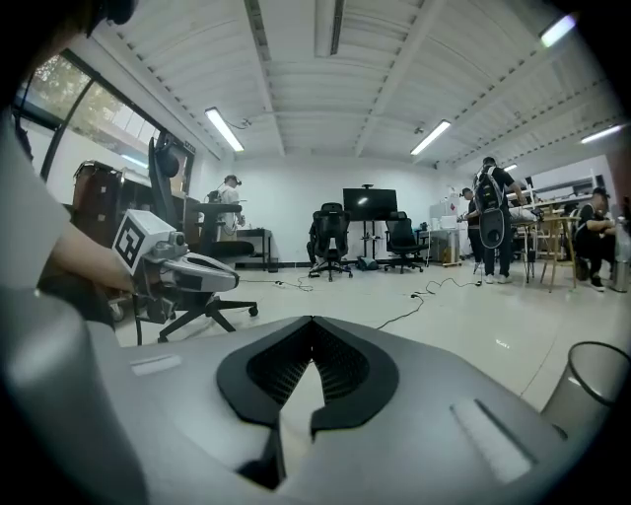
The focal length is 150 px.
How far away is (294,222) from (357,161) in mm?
2224

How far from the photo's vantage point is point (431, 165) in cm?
340.3

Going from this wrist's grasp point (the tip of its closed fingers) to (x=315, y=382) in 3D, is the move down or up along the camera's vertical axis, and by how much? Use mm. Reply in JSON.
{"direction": "down", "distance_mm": 447}

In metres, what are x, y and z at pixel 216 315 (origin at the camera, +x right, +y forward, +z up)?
(-0.523, 0.666, -0.361)

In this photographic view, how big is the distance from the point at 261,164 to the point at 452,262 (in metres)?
4.815

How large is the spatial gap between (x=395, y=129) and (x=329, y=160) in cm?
166.2

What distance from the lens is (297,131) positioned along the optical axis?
266.8 cm

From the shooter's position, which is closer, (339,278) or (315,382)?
(315,382)

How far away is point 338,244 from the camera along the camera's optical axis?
202.2cm

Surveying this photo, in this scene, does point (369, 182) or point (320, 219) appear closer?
point (320, 219)

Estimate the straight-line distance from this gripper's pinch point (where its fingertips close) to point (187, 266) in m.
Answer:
0.185

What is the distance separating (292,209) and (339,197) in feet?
3.715

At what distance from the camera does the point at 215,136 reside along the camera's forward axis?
237.6 centimetres

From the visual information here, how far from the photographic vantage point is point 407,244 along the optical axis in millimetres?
2742

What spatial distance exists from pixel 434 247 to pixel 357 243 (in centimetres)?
209.6

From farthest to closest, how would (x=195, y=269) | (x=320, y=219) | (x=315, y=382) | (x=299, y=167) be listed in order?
(x=299, y=167)
(x=320, y=219)
(x=315, y=382)
(x=195, y=269)

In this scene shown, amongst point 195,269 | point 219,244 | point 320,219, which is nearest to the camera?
point 195,269

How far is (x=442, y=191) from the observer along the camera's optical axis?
3371 millimetres

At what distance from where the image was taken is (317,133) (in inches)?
108.56

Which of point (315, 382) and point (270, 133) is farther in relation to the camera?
point (270, 133)

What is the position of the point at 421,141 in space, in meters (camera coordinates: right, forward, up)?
(2.147, 2.223, 2.133)

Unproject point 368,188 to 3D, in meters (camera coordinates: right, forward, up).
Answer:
(1.147, 2.962, 1.258)

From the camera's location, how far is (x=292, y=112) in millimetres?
2000

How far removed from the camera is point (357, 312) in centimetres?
103.4

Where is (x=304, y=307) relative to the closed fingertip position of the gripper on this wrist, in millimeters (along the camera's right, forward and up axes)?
(-80, 1062, -439)

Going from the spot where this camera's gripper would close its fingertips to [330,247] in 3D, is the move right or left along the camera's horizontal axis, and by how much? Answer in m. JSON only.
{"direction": "right", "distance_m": 0.231}

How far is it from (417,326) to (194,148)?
4316 millimetres
